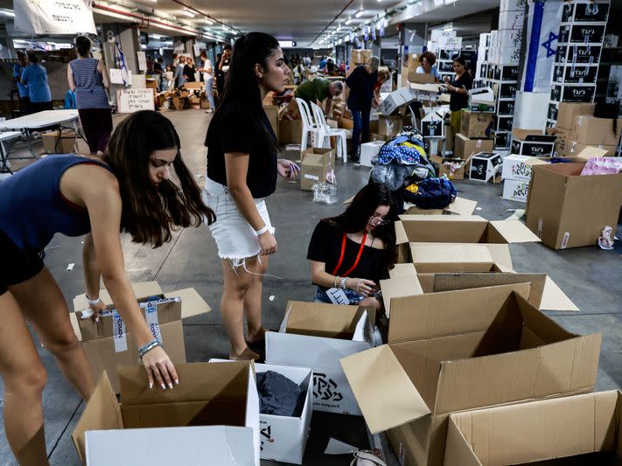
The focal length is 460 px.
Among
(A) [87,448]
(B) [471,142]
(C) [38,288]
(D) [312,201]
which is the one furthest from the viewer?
(B) [471,142]

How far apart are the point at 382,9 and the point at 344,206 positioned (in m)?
11.7

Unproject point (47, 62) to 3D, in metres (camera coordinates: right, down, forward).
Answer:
(-6.80, -4.41, 12.00)

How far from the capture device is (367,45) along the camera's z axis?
2249 cm

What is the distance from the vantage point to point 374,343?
1859 millimetres

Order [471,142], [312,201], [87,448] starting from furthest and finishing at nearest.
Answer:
1. [471,142]
2. [312,201]
3. [87,448]

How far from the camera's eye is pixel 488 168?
18.0 feet

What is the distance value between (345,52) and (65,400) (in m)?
32.1

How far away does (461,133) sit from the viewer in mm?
6594

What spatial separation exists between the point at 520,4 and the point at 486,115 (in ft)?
5.03

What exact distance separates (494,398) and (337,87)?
6531 mm

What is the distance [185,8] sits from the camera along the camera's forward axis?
41.2 ft

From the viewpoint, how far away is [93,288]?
1.73 m

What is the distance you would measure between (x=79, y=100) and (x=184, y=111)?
8632mm

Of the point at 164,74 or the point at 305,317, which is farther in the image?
the point at 164,74

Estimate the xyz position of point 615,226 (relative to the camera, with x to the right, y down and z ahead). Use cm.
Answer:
(240, -6, 357)

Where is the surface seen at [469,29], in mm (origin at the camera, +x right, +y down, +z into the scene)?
(5870, -7554, 16900)

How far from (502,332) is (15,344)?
1.59m

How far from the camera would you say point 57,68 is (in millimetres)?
12081

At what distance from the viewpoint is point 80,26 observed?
4803mm

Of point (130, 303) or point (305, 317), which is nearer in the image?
point (130, 303)

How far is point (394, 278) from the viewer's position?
192cm

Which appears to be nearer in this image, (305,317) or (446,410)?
(446,410)
